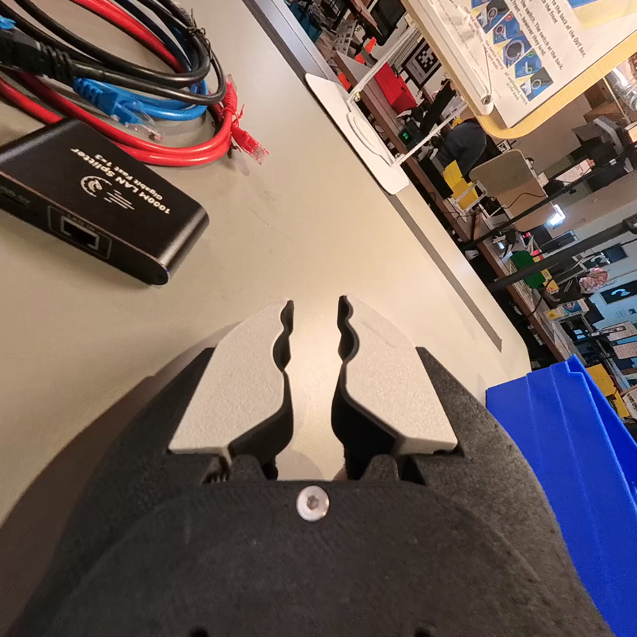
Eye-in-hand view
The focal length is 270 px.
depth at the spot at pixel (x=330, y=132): 38.8 centimeters
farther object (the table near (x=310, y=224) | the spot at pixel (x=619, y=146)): The spot at pixel (x=619, y=146)
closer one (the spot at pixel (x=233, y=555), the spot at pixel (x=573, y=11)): The spot at pixel (x=233, y=555)
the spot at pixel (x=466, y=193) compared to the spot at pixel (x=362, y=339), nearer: The spot at pixel (x=362, y=339)
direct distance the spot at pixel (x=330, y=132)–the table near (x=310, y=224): 22.3 centimeters
